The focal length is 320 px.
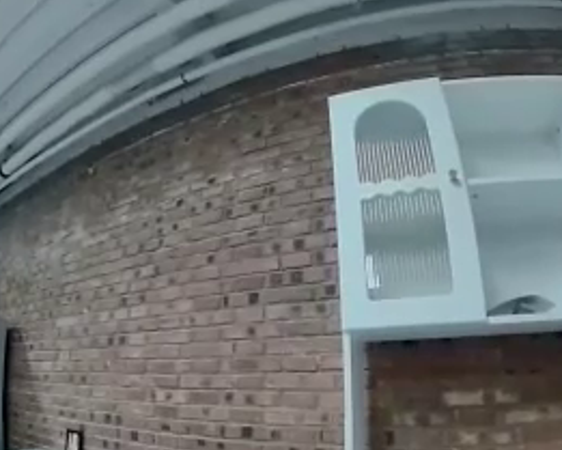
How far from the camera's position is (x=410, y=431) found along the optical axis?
2.453 ft

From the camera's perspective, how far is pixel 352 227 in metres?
0.739

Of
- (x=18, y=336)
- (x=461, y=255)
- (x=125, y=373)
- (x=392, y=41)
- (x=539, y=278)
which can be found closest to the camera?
(x=461, y=255)

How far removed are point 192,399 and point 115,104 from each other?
1517 millimetres

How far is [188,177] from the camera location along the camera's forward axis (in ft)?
4.771

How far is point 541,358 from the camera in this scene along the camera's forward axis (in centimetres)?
70.6

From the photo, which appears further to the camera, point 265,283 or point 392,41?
point 392,41

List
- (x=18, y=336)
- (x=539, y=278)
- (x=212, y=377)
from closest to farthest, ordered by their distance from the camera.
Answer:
(x=539, y=278), (x=212, y=377), (x=18, y=336)

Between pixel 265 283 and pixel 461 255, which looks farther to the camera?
pixel 265 283

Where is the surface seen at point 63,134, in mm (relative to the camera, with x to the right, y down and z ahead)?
(-1240, -586, 1752)

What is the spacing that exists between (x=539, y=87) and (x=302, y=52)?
1.020 metres

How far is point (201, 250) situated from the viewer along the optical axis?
4.147 ft

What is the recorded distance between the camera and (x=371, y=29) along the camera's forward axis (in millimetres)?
1380

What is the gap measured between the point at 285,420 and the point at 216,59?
154.1 cm

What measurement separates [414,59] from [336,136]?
0.763m

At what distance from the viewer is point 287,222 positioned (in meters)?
1.175

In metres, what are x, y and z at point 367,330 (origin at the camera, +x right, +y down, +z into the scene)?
(0.186, 0.219, 0.651)

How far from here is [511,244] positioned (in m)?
0.812

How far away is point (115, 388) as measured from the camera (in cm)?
116.1

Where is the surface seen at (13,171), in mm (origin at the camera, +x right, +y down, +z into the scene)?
(-1748, -462, 1885)

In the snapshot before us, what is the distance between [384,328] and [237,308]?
1.974 ft

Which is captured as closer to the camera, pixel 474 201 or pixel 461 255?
pixel 461 255

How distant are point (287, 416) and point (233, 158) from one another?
1.038 m
